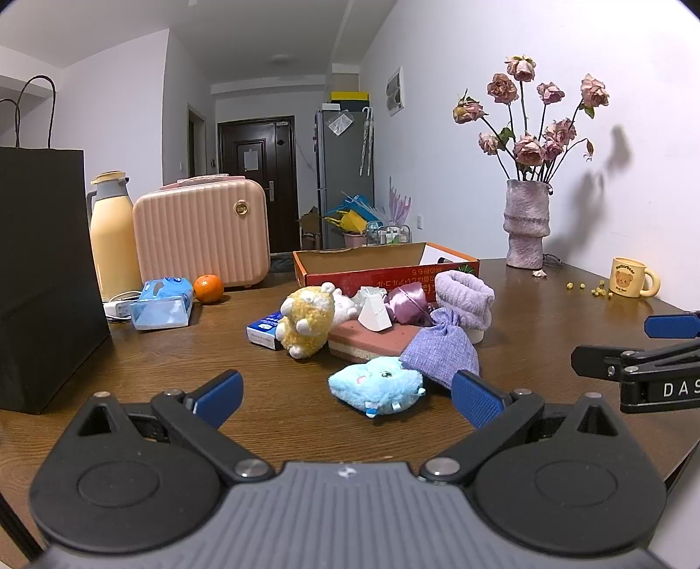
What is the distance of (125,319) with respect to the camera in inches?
20.86

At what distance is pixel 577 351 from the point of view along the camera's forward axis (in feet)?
0.519

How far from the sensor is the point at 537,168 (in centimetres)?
75.4

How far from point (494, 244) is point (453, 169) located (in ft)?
1.757

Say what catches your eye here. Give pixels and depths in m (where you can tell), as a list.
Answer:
- yellow plush [306, 319]: 0.352 m
- pink sponge [372, 339]: 0.381 m
- black paper bag [43, 271]
- shiny purple satin bag [407, 302]: 0.409 m
- bear mug [629, 278]: 0.539 m
- lilac fuzzy sock [467, 302]: 0.391 m

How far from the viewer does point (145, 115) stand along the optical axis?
217.4 centimetres

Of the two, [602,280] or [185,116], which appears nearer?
[602,280]

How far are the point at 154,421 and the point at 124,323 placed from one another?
576mm

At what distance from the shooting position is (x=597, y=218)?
717mm

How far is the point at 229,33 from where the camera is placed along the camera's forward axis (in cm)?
236.6

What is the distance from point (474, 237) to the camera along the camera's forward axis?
1.484m

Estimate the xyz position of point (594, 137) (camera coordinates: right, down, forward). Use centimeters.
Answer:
(70.2, -44.2, 65.7)

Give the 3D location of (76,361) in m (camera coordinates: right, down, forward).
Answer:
(-0.398, 0.101, 0.347)

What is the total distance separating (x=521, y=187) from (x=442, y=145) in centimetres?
109.3

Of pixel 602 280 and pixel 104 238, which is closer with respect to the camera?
pixel 104 238

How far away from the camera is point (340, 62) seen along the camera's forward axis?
325.6 cm

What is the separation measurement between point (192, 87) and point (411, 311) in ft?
13.019

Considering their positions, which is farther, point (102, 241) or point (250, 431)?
point (102, 241)
